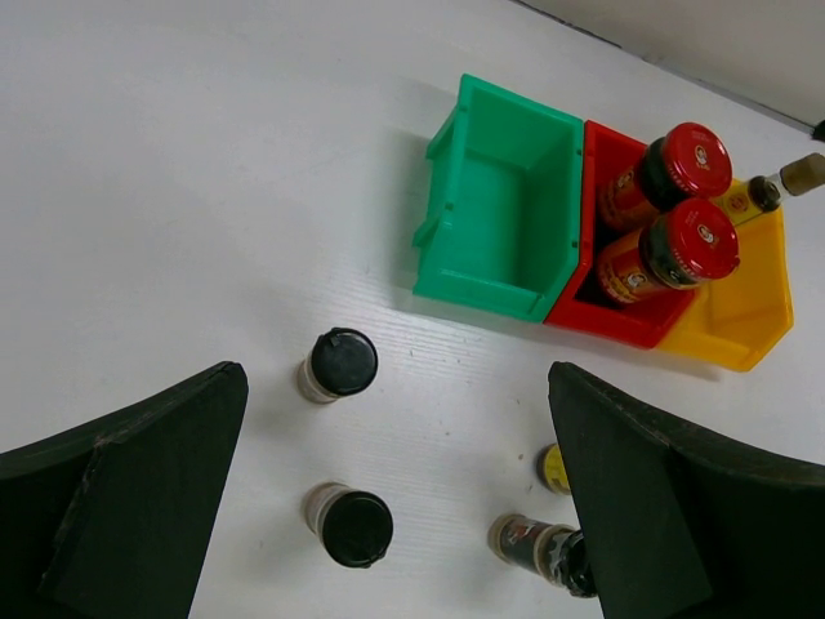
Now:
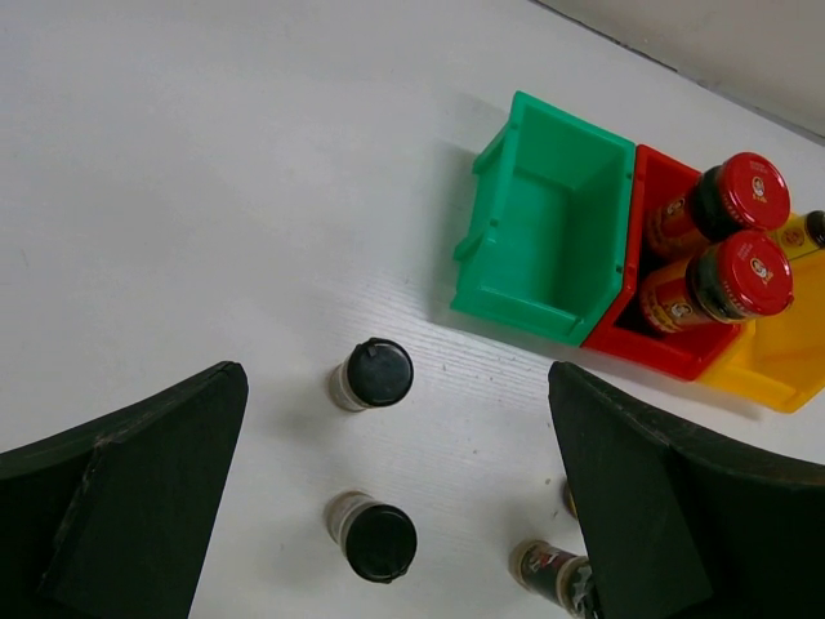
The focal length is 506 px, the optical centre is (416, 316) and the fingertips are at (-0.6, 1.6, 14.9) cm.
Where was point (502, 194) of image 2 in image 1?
[455, 177]
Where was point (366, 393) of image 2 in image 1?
[332, 384]
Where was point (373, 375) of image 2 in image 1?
[338, 365]
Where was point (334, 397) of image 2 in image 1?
[302, 391]
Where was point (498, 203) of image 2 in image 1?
[452, 186]
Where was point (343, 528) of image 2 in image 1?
[319, 517]
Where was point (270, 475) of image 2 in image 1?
[244, 473]
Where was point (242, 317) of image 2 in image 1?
[206, 319]
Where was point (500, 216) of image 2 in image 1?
[455, 199]
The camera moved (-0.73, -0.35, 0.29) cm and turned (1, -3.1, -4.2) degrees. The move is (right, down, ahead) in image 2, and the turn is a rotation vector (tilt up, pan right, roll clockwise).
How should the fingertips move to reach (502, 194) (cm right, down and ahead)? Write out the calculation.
Same point in image 1: (455, 177)
Lens distortion: small
With the camera's turn undone = (455, 177) rotated by (-1, 3.1, 4.2) degrees = (492, 190)
Shift in x = 492 - 502 = -10 px
Pixels from centre = 492 - 416 = 76 px
Depth = (focal length * move right - pixels from centre * move ahead) / shift = (506 * (-0.73) - 76 * 0.29) / (-10) = (-369.38 - 22.04) / (-10) = -391.42 / (-10) = 39.1 cm
Right of the camera = (x - centre x) * depth / focal length = (502 - 416) * 39.1 / 506 = 6.6 cm
Down from the camera = (y - centre y) * depth / focal length = (194 - 316) * 39.1 / 506 = -9.4 cm
From the fingertips = (right, down, depth) - fingertips = (6.6, -9.4, 39.1) - (-0.6, 1.6, 14.9) = (7.2, -11.0, 24.2) cm
Is that point where the fingertips would close? no
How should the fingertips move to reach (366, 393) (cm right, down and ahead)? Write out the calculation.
Same point in image 1: (332, 384)
Lens distortion: small, but the point shifts too little to triangulate reliably
Depth ≈ 29.4 cm
Right of the camera = (x - centre x) * depth / focal length = (366 - 416) * 29.4 / 506 = -2.9 cm
Down from the camera = (y - centre y) * depth / focal length = (393 - 316) * 29.4 / 506 = 4.5 cm
From the fingertips = (right, down, depth) - fingertips = (-2.9, 4.5, 29.4) - (-0.6, 1.6, 14.9) = (-2.3, 2.9, 14.5) cm
Is that point where the fingertips would close? no
